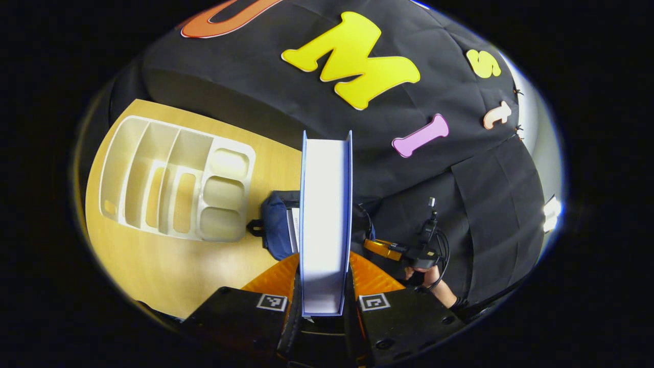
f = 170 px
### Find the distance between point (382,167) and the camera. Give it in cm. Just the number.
84.4

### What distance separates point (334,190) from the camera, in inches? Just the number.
4.5

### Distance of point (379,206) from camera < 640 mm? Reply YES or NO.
NO.

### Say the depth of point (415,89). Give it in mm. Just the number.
397

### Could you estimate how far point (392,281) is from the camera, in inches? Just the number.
3.3

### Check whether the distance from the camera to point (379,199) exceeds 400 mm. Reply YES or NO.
YES.

